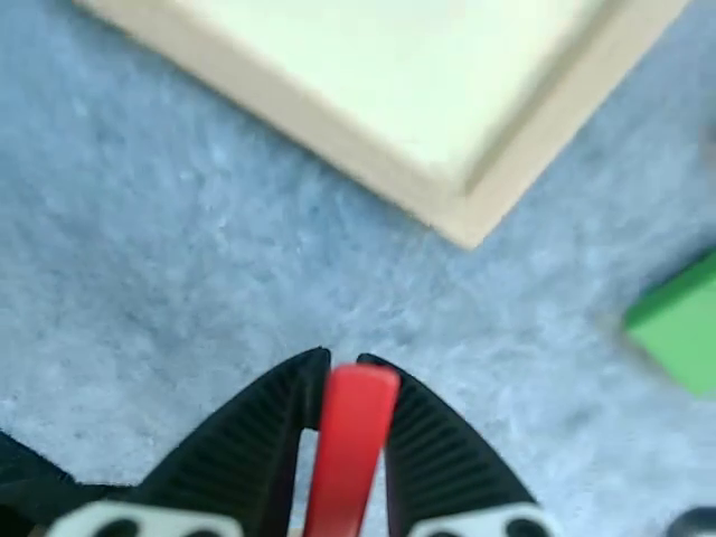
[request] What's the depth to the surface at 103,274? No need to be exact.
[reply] Maybe 0.15 m.
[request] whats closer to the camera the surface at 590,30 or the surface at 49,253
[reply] Should be the surface at 590,30.
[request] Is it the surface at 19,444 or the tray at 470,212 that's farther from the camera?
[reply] The surface at 19,444 is farther.
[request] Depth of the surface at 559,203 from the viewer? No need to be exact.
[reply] 0.12 m or so.
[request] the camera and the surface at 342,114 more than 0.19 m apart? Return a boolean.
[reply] false
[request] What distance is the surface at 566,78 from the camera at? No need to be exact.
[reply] Looks like 0.10 m.
